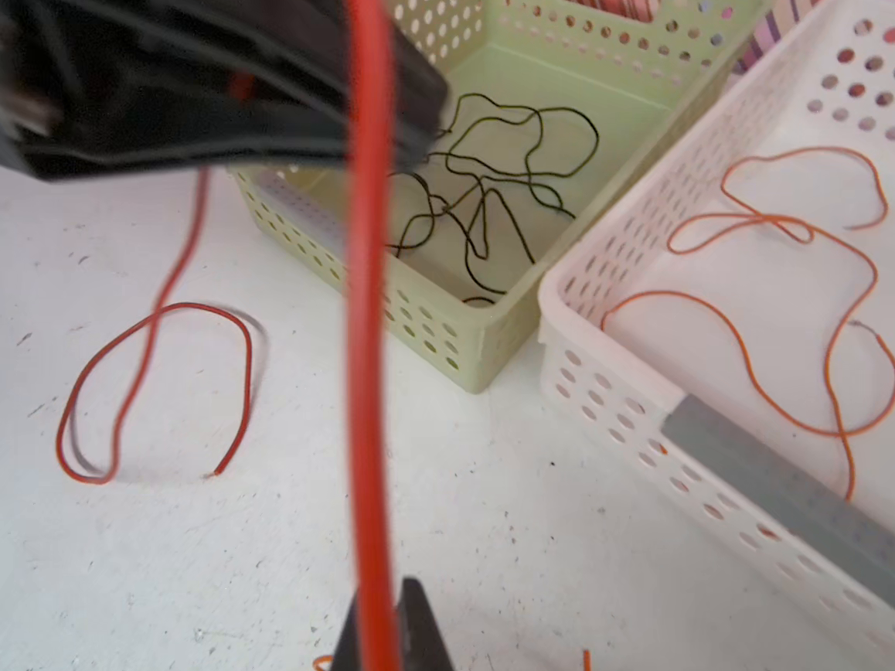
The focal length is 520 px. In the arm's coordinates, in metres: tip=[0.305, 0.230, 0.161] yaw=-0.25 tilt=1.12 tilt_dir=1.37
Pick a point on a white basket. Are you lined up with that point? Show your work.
White basket: at (886, 567)
Spot straight below the gripper: (374, 609)
Gap right in the image: about 0.137 m
Gap up in the image: about 0.015 m
Image right, in the arm's axes = (cos(yaw), sin(yaw)) = (cos(-0.25), sin(-0.25)) = (0.969, -0.247)
Image up, in the arm's axes = (-sin(yaw), cos(yaw)) = (0.247, 0.969)
Move = gap right * image right + gap up * image up = 0.137 * (0.969, -0.247) + 0.015 * (0.247, 0.969) = (0.136, -0.019) m
Goal = tip + move = (0.305, 0.230) + (0.136, -0.019) = (0.441, 0.211) m
Distance to move = sqrt(0.136^2 + (-0.019)^2) = 0.137 m
Lined up (within 0.02 m)? 0.137 >= 0.02, so no
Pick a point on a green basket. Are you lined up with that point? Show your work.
Green basket: at (520, 45)
Spot straight below the gripper: (374, 609)
Gap right in the image: about 0.113 m
Gap up in the image: about 0.414 m
Image right, in the arm's axes = (cos(yaw), sin(yaw)) = (cos(-0.25), sin(-0.25)) = (0.969, -0.247)
Image up, in the arm's axes = (-sin(yaw), cos(yaw)) = (0.247, 0.969)
Move = gap right * image right + gap up * image up = 0.113 * (0.969, -0.247) + 0.414 * (0.247, 0.969) = (0.212, 0.373) m
Goal = tip + move = (0.305, 0.230) + (0.212, 0.373) = (0.517, 0.603) m
Distance to move = sqrt(0.212^2 + 0.373^2) = 0.429 m
Lined up (within 0.02 m)? 0.429 >= 0.02, so no
